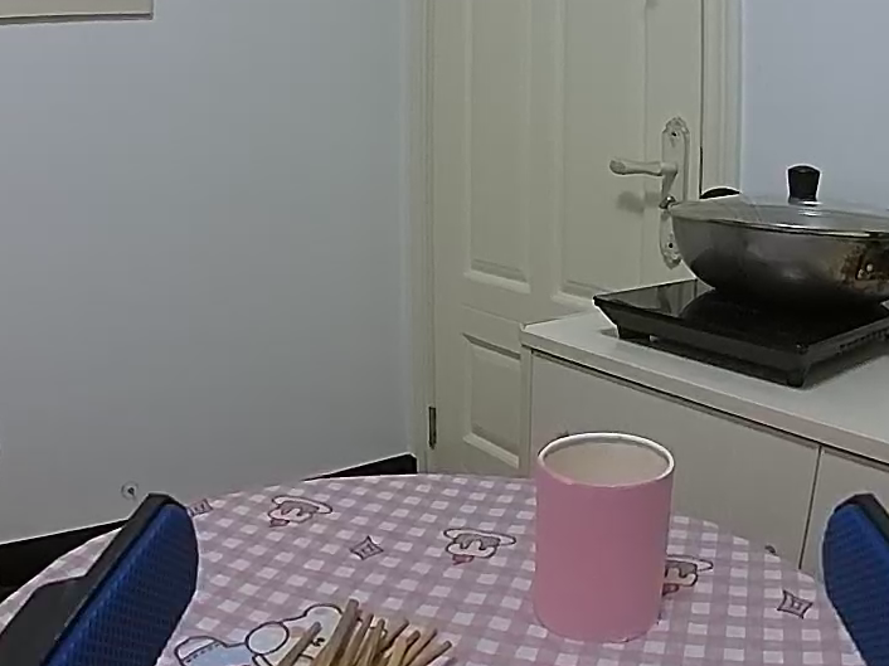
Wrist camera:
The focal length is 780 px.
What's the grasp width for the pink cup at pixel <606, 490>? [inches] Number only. 3.0
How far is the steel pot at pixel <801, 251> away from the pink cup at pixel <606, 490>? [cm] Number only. 43.8
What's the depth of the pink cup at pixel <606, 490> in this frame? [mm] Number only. 405
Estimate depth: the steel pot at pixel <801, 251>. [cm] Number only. 74.3
